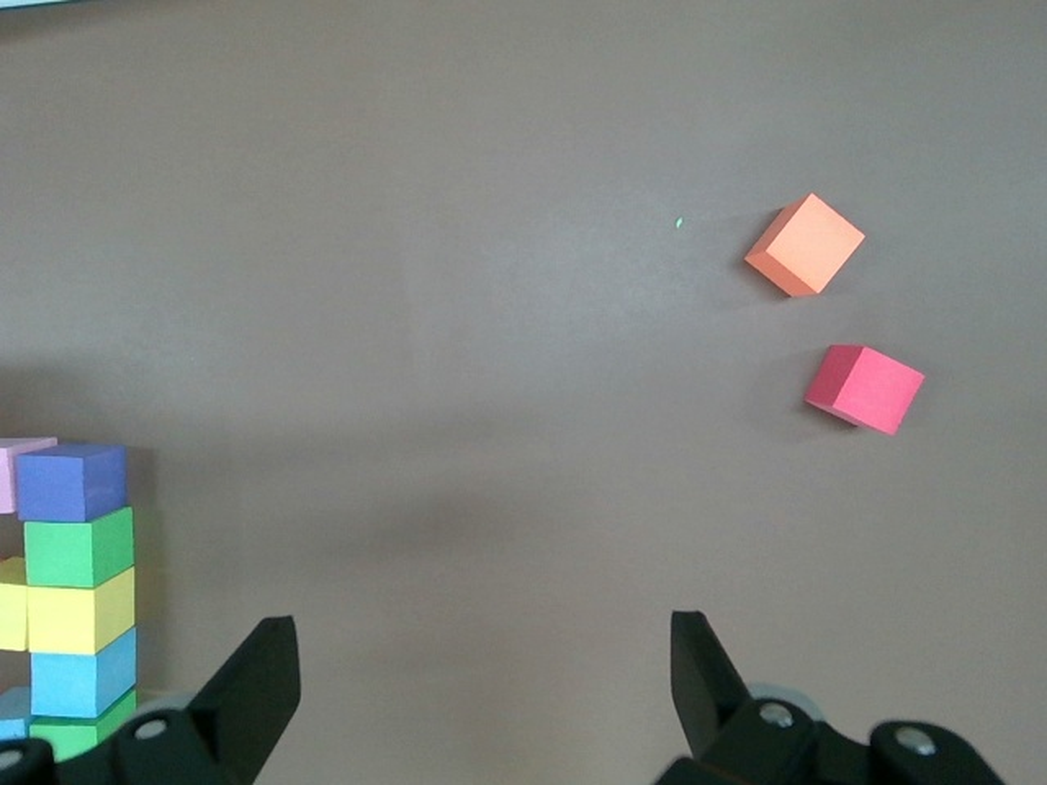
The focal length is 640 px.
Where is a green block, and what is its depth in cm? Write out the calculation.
Location: (67, 555)
Opposite edges: (76, 523), (85, 588)
Size in pixels = √((85 − 76)² + (588 − 523)²) = 66 px
Physical size ≈ 5.9 cm
Distance from the camera = focal length × physical size / size in pixels = 640 × 5.9 / 66 = 57.2 cm
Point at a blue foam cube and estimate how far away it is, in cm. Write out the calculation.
Location: (71, 483)
Opposite edges: (71, 445), (71, 520)
Size in pixels = 520 − 445 = 75 px
Physical size ≈ 6.8 cm
Distance from the camera = focal length × physical size / size in pixels = 640 × 6.8 / 75 = 58.0 cm
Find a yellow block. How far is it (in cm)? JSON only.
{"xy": [71, 620], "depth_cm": 56.0}
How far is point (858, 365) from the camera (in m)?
0.55
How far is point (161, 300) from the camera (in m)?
0.60
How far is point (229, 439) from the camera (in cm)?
61.4
